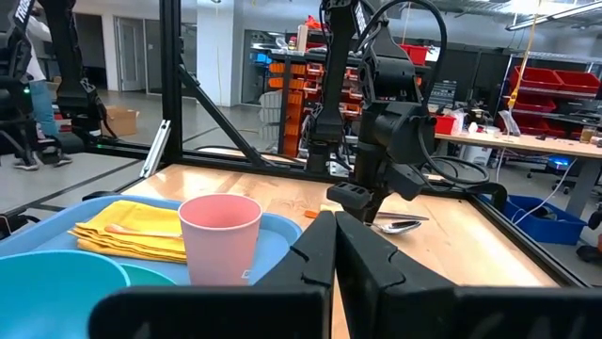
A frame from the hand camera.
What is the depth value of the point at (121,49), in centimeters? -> Approx. 484.8 centimeters
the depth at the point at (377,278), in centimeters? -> Approx. 6.0 centimeters
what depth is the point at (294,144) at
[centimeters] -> Approx. 258.1 centimeters
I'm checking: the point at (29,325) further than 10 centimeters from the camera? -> Yes
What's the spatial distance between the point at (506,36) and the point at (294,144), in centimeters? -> Approx. 372.0 centimeters
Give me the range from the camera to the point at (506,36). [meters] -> Approx. 4.217 meters
